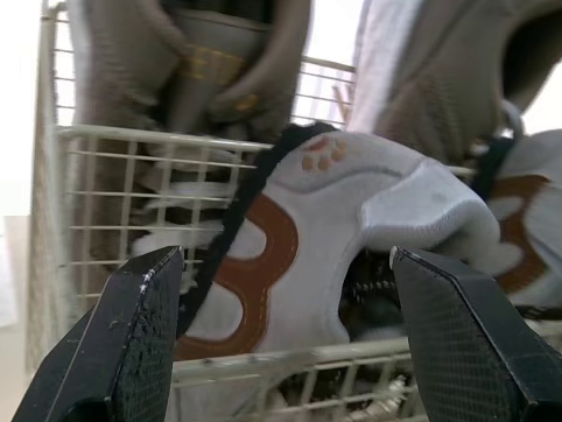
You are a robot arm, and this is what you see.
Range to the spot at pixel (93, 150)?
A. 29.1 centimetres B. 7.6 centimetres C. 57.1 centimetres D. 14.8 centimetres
D
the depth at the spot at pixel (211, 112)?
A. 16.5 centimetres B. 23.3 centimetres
A
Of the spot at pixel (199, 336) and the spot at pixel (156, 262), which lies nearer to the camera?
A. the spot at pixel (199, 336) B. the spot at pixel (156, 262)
B
